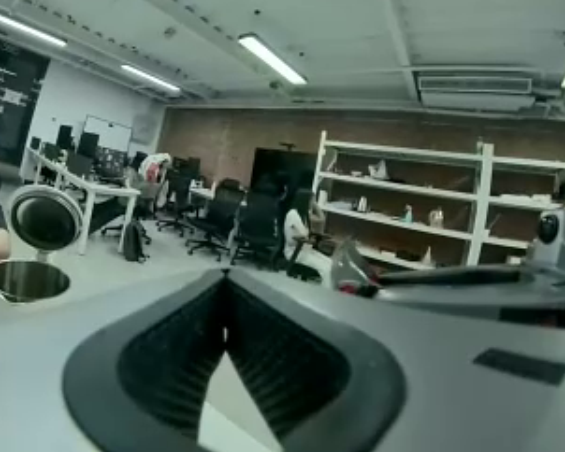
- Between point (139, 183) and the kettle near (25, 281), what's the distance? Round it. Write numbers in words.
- ten feet
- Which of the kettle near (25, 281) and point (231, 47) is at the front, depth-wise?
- the kettle near (25, 281)
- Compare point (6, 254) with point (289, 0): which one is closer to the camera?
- point (6, 254)
